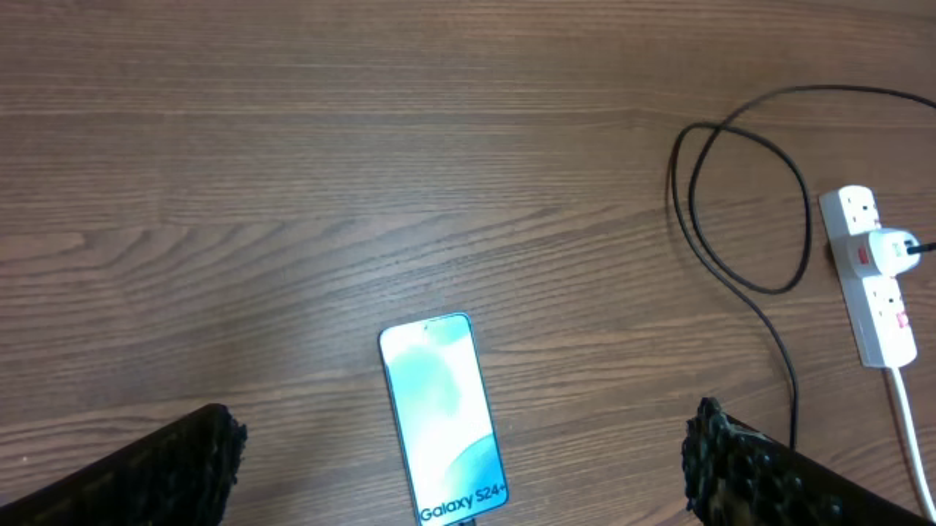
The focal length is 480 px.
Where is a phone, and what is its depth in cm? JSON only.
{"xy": [427, 348], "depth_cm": 38.0}
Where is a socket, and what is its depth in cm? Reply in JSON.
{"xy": [882, 329], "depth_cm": 52.0}
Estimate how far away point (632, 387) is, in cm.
44.1
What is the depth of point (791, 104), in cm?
57.5
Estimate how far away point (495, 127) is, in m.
0.444
